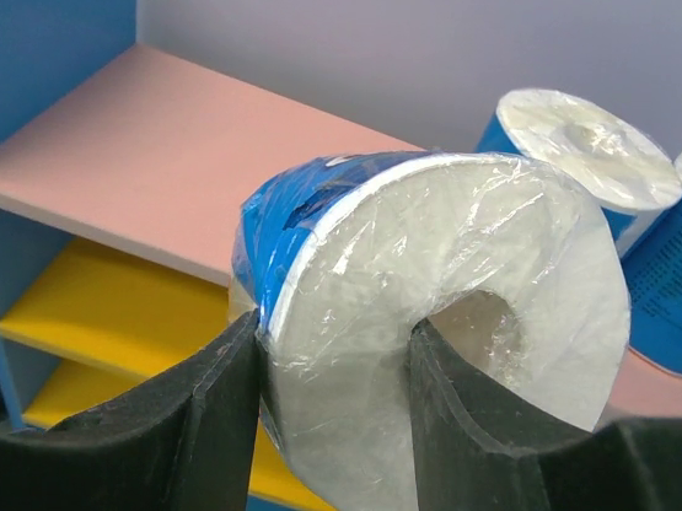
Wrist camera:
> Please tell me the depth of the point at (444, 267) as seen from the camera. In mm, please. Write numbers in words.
one hundred twenty-eight millimetres
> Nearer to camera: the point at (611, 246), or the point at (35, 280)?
the point at (611, 246)
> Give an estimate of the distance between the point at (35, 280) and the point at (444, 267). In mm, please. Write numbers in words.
three hundred seventy-five millimetres
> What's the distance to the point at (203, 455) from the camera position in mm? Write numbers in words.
eighty-nine millimetres
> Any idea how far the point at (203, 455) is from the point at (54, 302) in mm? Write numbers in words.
three hundred sixty-two millimetres
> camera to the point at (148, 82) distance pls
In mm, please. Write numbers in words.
three hundred ninety-six millimetres
